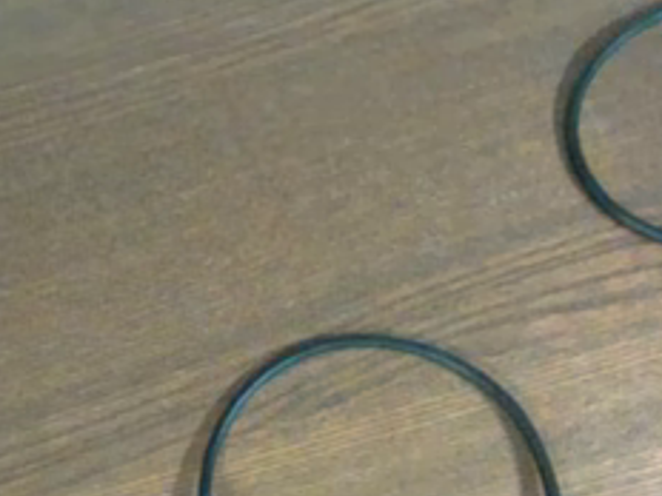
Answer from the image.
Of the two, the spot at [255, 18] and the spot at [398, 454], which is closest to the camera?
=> the spot at [398, 454]
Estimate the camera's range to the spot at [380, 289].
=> 17.1 inches
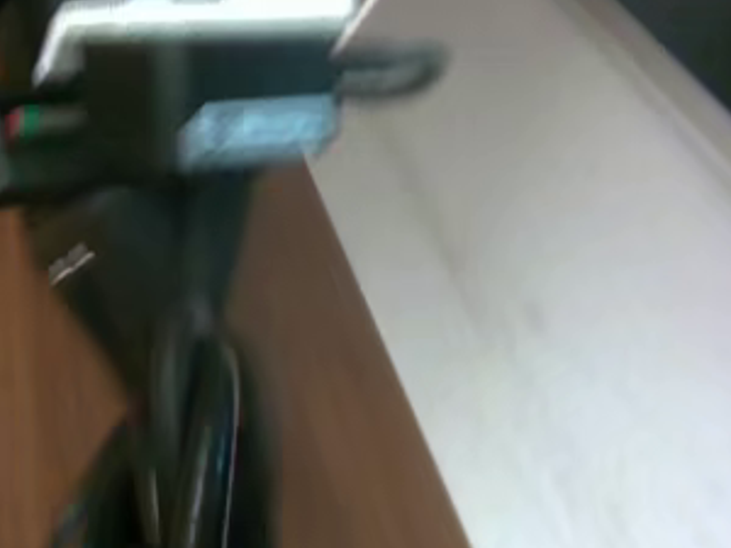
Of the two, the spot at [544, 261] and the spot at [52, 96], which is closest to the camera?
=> the spot at [52, 96]
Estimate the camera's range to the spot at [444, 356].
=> 34.1 inches
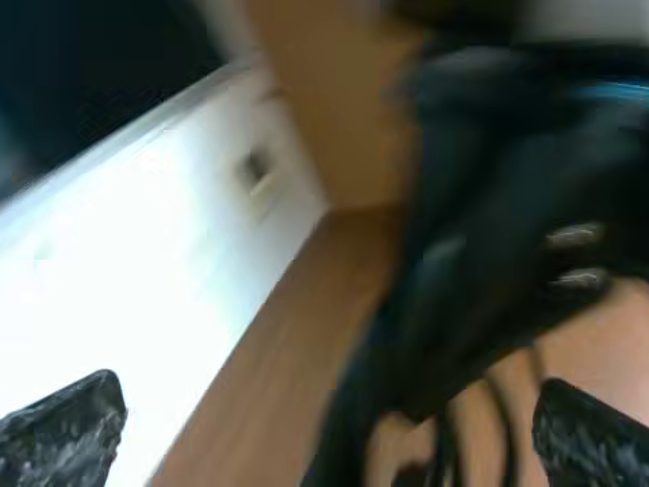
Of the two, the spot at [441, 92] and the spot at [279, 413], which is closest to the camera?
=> the spot at [441, 92]
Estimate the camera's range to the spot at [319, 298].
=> 32.1 inches
